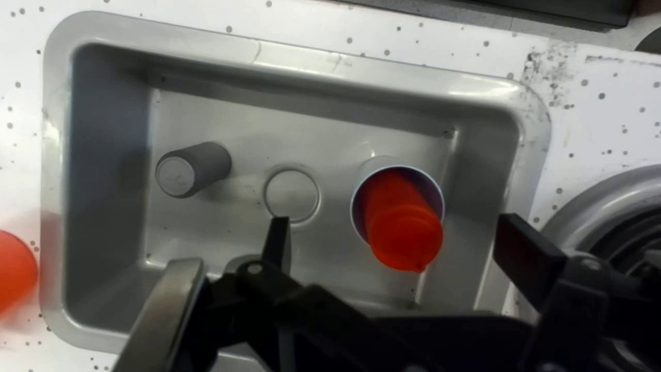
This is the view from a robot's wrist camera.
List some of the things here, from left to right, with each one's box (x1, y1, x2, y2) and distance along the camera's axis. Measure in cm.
metal sink: [40, 12, 550, 352], 26.1 cm
gray cylinder: [155, 142, 231, 198], 21.3 cm
white cup: [350, 156, 445, 243], 19.9 cm
orange object: [361, 169, 443, 272], 16.9 cm

